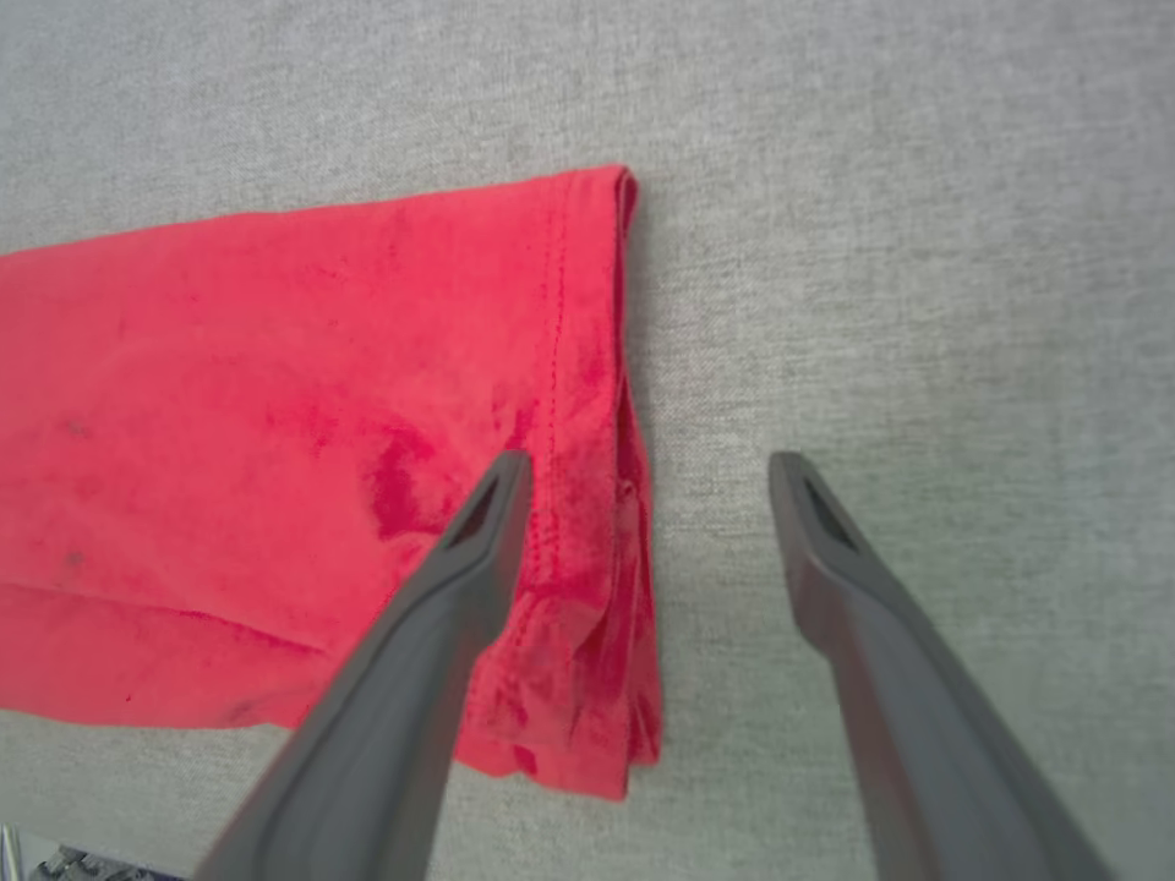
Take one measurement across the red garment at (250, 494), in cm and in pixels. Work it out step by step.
True size ≈ 13.6 cm
Edges: (236, 216), (262, 721)
Size in the image = √((262 − 236)² + (721 − 216)²) = 506 px
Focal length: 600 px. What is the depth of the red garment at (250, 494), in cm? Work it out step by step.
Distance = focal length × true size ÷ size in the image = 600 × 13.6 ÷ 506 = 16.1 cm
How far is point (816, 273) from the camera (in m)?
0.12
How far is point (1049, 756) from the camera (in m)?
0.11
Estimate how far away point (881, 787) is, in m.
0.06
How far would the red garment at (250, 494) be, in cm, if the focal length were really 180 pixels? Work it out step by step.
Distance = focal length × true size ÷ size in the image = 180 × 13.6 ÷ 506 = 4.8 cm
